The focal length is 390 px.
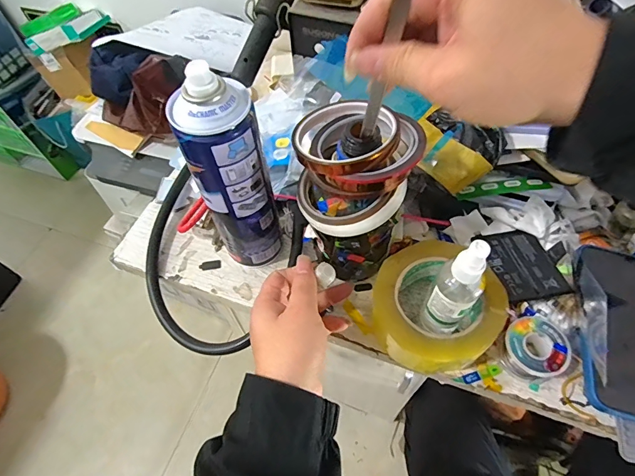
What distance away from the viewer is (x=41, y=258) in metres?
1.371

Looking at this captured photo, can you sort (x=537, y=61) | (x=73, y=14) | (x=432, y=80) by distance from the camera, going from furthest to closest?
(x=73, y=14)
(x=432, y=80)
(x=537, y=61)

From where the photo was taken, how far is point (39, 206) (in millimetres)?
1489

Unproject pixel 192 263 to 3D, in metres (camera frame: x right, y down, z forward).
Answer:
(-0.143, 0.030, 0.452)

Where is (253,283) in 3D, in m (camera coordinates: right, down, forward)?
(-0.070, 0.050, 0.434)

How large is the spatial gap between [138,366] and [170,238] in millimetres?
884

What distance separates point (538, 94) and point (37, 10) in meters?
1.465

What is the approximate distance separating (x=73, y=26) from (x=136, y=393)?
0.998 meters

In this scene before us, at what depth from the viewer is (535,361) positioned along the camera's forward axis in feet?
1.136

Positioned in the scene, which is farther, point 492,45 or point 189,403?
point 189,403

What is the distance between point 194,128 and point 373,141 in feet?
0.431

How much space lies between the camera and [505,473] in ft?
1.857

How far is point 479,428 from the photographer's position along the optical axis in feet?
1.972

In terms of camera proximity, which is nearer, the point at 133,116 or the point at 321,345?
the point at 321,345

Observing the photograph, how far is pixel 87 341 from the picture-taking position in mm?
1173

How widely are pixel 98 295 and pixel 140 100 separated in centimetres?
81.3

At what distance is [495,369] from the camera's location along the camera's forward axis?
0.370m

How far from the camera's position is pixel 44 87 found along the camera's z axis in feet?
4.362

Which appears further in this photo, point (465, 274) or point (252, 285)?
point (252, 285)

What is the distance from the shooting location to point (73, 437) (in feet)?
3.428

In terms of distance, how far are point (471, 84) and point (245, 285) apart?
1.034 ft

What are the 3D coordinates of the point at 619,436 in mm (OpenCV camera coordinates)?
(263, 172, 339)

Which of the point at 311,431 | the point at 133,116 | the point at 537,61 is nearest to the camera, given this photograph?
the point at 537,61
